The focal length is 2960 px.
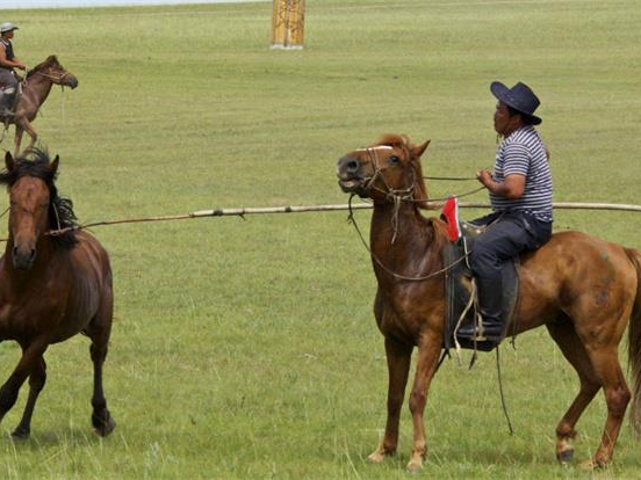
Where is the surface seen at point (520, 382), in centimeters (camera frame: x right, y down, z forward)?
(168, 120, 2489)

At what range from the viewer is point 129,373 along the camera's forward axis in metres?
24.8

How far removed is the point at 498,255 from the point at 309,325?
1086 cm

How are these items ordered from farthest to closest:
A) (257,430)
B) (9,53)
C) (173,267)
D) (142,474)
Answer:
(9,53) → (173,267) → (257,430) → (142,474)

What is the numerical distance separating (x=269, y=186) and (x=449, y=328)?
34.1 metres

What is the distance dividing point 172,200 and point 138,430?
27609 mm

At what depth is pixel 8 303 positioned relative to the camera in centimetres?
1907

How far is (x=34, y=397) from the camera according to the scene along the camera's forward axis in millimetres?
20278

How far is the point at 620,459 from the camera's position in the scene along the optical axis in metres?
18.9

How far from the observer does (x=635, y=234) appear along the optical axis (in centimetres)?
4235

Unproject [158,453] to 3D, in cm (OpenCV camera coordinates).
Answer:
(-101, 134, 1851)

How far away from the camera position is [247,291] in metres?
33.3

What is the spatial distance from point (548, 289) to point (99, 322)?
3.94 m

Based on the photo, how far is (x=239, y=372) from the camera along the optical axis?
25046 mm

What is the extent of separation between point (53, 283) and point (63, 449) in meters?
1.25

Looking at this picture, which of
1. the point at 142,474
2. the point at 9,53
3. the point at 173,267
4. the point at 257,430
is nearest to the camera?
the point at 142,474

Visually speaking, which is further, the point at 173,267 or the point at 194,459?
the point at 173,267

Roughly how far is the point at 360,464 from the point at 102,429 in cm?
294

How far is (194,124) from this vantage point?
73995 mm

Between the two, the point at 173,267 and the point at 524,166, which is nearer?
the point at 524,166

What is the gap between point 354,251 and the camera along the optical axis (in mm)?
39438

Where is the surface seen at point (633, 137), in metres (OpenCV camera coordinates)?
(7.17, -2.35, 67.82)

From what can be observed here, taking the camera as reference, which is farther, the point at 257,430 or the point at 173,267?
the point at 173,267
